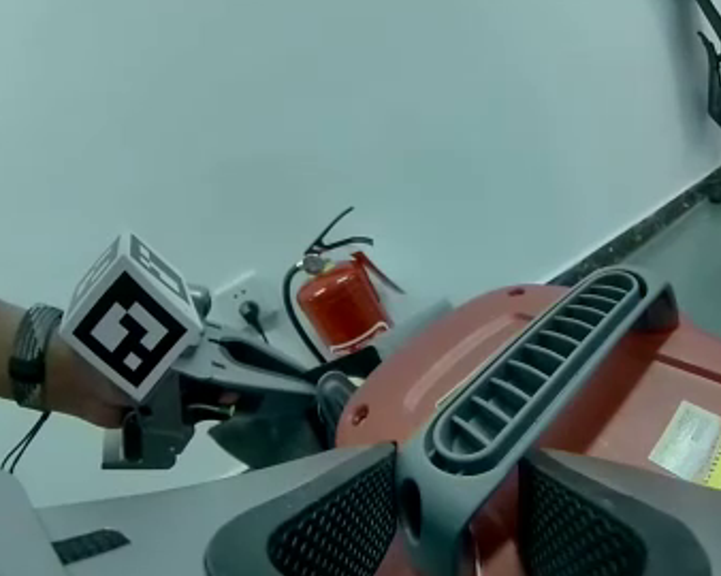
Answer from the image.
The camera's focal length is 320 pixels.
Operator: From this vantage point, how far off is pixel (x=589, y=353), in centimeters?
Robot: 7.7 centimeters
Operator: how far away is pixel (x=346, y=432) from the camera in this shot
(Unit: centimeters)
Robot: 14.8 centimeters
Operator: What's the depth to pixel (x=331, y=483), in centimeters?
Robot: 8.2 centimeters
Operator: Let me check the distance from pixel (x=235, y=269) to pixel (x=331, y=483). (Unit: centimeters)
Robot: 58.4 centimeters
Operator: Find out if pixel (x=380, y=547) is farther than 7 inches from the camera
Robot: no
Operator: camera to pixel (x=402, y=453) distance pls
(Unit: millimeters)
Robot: 97 millimeters
